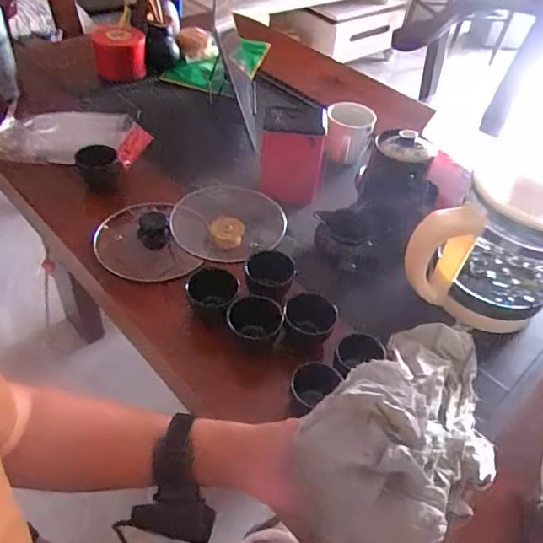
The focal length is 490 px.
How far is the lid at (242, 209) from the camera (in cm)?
69.3
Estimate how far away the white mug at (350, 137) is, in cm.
87.7
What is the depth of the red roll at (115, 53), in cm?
103.0
